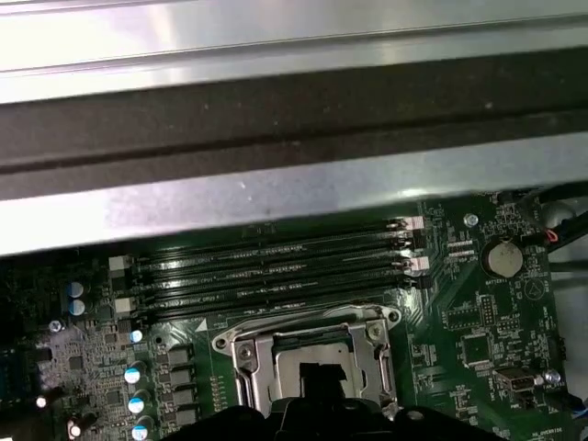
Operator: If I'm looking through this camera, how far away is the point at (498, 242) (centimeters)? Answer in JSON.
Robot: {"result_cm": 20.0}
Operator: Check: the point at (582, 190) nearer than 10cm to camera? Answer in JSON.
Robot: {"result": false}
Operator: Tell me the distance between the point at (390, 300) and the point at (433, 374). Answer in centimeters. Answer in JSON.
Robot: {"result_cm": 4.8}
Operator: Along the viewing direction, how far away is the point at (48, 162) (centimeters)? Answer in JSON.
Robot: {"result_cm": 4.4}
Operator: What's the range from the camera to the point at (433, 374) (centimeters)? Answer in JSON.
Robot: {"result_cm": 20.0}
